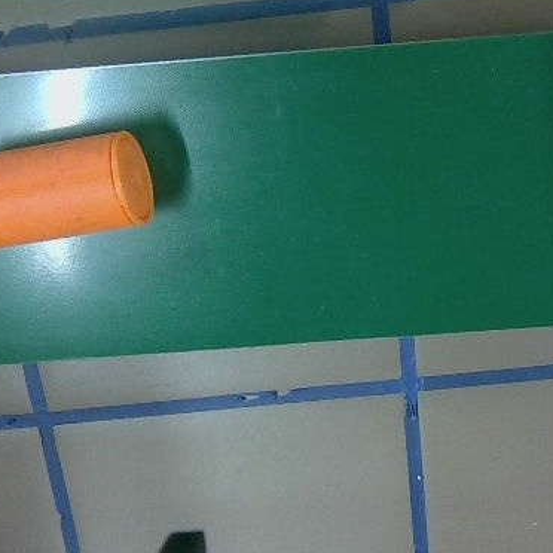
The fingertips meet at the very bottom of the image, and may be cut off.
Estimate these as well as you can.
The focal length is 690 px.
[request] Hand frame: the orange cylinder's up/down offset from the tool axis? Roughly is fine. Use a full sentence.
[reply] To line the gripper up with the orange cylinder in its own frame, it must move 89 millimetres up.
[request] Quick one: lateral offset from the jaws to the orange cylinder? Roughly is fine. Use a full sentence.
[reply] Laterally, the orange cylinder lies away from the gripper tips by 144 millimetres to the left.
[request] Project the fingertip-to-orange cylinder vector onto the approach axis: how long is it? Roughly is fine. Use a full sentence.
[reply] To be level with the orange cylinder, the gripper must still advance 173 millimetres.
